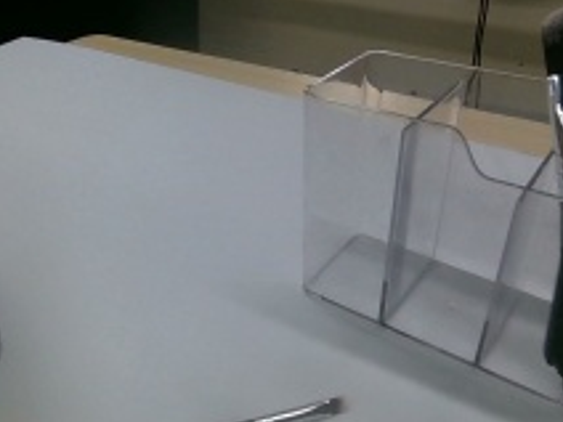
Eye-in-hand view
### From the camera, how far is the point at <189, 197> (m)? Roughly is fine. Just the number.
0.35

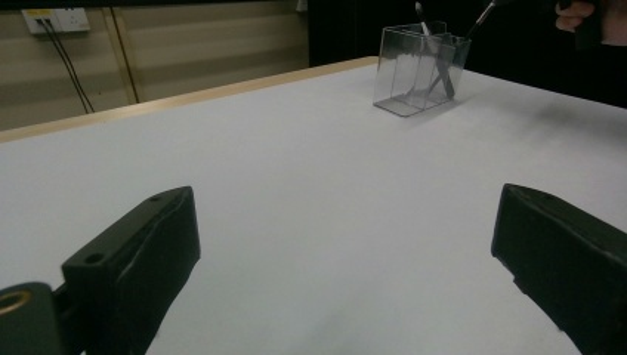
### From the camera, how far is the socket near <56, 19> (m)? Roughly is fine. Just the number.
1.09

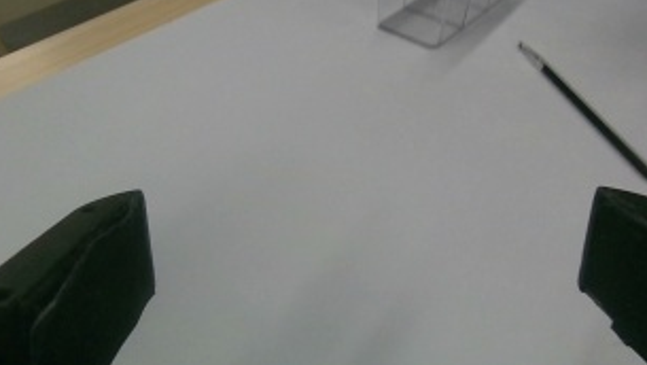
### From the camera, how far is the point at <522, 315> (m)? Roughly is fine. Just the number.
0.21

